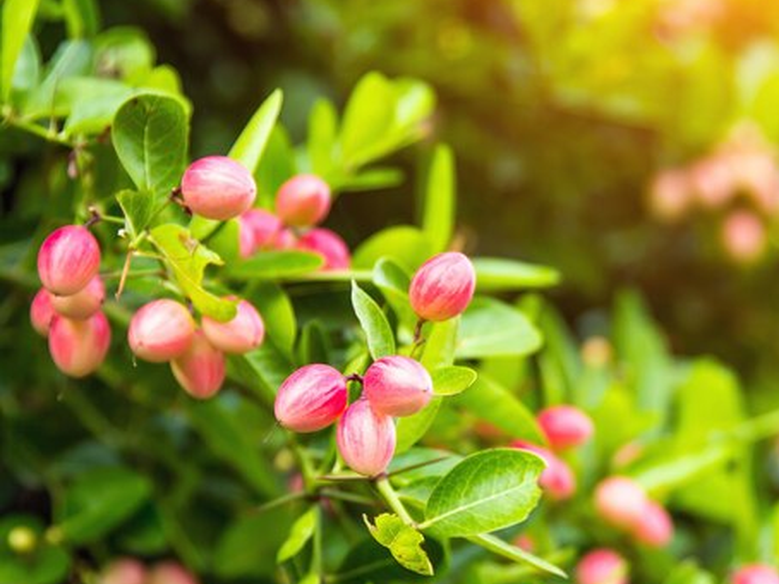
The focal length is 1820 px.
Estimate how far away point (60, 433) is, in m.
0.598
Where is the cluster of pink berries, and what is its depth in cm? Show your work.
Location: (380, 378)
Opposite edges: (311, 431), (472, 265)
Apparent size = sqrt((472 - 311)^2 + (431 - 265)^2) = 231 px
Physical size ≈ 5.6 cm
Depth = focal length * physical size / apparent size = 1820 * 5.6 / 231 = 44.1 cm
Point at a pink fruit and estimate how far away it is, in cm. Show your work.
Location: (366, 438)
Opposite edges: (357, 401), (374, 476)
Apparent size = sqrt((374 - 357)^2 + (476 - 401)^2) = 77 px
Physical size ≈ 1.9 cm
Depth = focal length * physical size / apparent size = 1820 * 1.9 / 77 = 44.9 cm
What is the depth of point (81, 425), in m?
0.601
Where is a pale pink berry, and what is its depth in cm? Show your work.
Location: (218, 188)
Opposite edges: (182, 182), (256, 193)
Apparent size = sqrt((256 - 182)^2 + (193 - 182)^2) = 75 px
Physical size ≈ 1.9 cm
Depth = focal length * physical size / apparent size = 1820 * 1.9 / 75 = 46.1 cm
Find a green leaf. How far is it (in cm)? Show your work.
Location: (484, 493)
Opposite edges: (421, 526), (543, 464)
Apparent size = sqrt((543 - 421)^2 + (526 - 464)^2) = 137 px
Physical size ≈ 3.4 cm
Depth = focal length * physical size / apparent size = 1820 * 3.4 / 137 = 45.2 cm
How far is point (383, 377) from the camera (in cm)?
43.6
